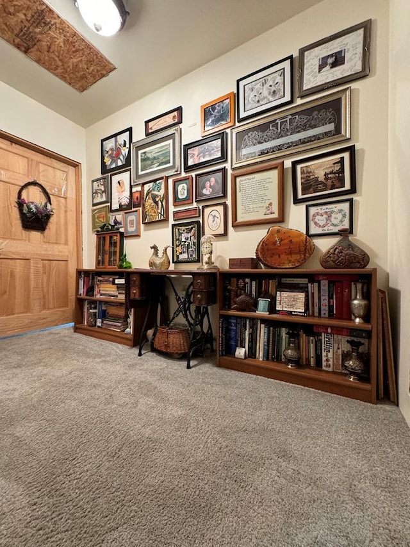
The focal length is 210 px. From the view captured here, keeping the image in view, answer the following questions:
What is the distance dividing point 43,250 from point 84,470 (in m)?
2.67

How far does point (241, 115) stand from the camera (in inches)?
76.5

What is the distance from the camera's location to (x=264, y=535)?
0.58 m

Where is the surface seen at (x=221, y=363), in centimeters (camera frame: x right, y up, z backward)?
(13, -70, -165)

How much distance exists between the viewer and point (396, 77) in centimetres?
128

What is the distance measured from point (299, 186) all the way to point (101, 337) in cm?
243

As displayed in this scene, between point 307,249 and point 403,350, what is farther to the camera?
point 307,249

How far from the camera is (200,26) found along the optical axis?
1810 mm

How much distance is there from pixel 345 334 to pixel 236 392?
30.6 inches

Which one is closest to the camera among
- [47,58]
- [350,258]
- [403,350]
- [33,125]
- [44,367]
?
[403,350]

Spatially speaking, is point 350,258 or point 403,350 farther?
point 350,258

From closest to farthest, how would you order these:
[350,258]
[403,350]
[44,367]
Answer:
[403,350] → [350,258] → [44,367]

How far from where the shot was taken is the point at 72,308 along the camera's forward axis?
2.93 metres

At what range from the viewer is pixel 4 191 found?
2.37m

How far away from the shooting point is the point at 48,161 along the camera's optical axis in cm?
275

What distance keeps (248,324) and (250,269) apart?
43 centimetres

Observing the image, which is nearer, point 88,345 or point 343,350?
point 343,350

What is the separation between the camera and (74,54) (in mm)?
2025

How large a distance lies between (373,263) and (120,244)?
8.17 feet

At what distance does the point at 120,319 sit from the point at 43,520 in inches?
67.2

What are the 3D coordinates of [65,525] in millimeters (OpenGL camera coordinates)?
(-394, -709, -599)

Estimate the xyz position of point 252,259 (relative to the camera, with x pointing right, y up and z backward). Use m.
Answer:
(0.38, 0.11, -1.69)

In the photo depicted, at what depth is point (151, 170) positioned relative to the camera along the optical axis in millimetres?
2449
